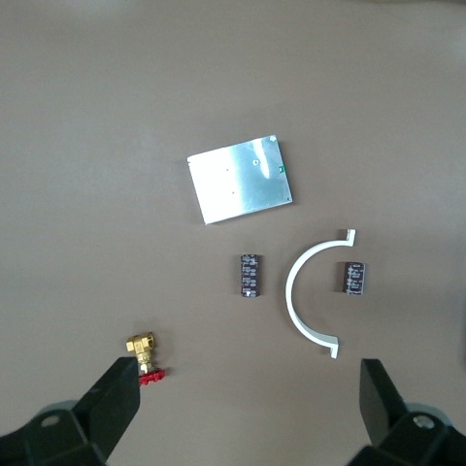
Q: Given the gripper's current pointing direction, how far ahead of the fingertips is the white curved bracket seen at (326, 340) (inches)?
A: Approximately 15.9 in
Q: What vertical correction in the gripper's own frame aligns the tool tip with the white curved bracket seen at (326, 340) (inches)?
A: Down by 5.2 in
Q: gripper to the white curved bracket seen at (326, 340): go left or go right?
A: Right
